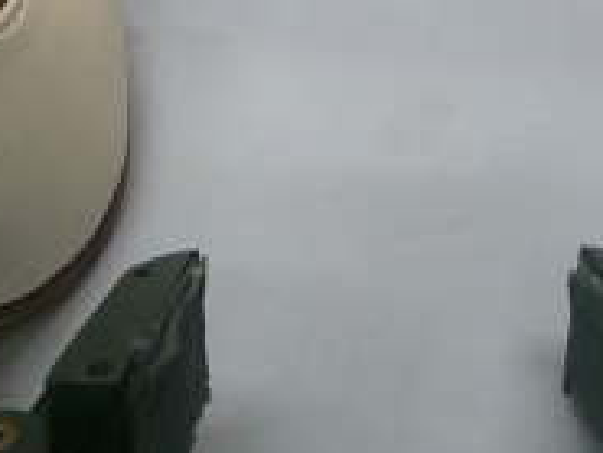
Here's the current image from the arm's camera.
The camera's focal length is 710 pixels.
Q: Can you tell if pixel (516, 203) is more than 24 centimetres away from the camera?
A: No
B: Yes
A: A
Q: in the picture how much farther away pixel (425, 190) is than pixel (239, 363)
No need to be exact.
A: 2 centimetres
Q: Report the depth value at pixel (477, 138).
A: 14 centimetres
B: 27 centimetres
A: A
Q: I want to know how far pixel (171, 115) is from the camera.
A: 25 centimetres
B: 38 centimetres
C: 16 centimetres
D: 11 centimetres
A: C
